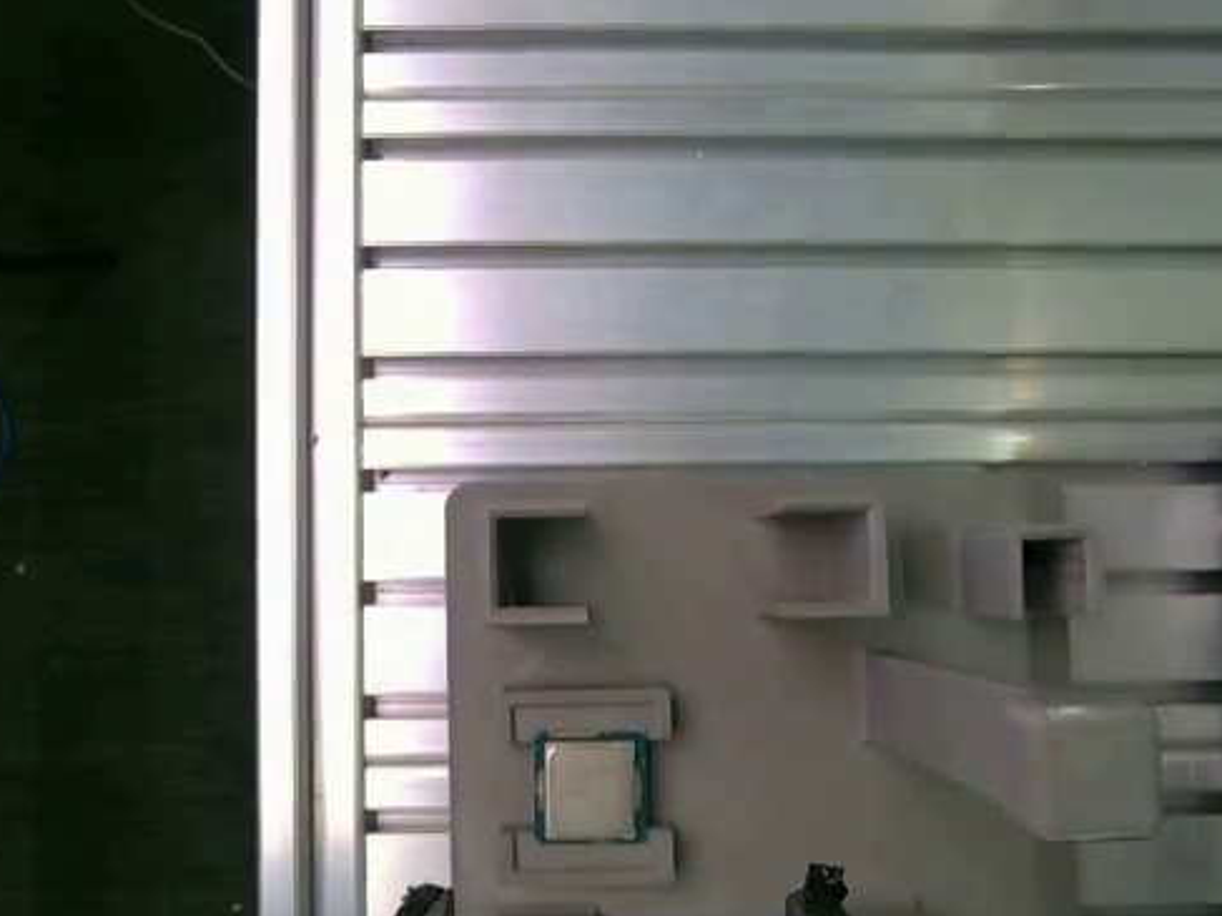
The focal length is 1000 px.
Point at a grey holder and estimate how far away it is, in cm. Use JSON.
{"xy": [1070, 769], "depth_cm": 20.7}
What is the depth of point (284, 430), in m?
0.353
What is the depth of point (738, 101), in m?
0.361
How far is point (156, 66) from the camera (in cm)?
122.5
